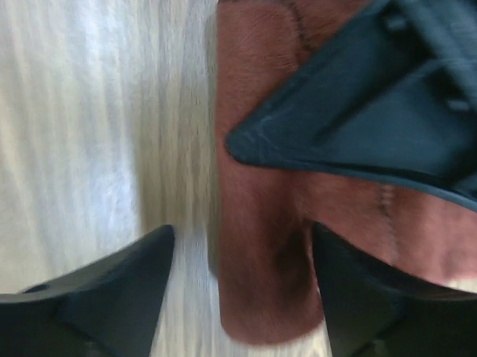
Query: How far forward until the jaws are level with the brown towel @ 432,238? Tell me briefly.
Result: Still 10 millimeters.
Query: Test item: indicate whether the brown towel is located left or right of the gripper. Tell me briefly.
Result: Right, judging by the image.
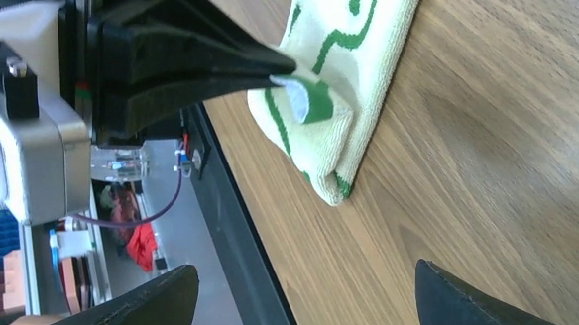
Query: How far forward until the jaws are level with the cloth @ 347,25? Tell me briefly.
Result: Still 157 millimeters.
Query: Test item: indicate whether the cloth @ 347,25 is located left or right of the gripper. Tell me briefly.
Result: Right, judging by the image.
